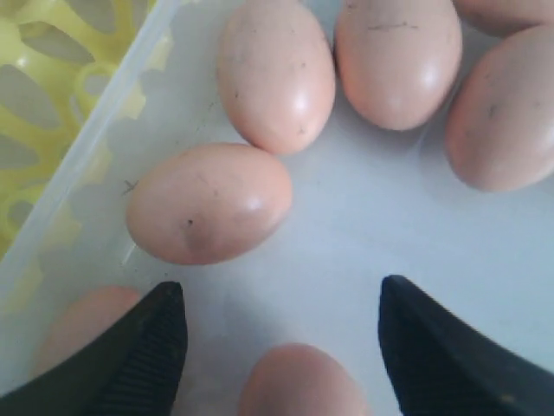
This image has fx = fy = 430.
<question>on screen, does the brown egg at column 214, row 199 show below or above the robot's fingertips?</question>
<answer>Above.</answer>
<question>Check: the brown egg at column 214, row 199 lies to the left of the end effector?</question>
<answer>Yes.</answer>
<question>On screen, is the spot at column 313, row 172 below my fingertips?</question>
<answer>No.</answer>
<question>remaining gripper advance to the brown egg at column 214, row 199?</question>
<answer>2.4 cm.</answer>
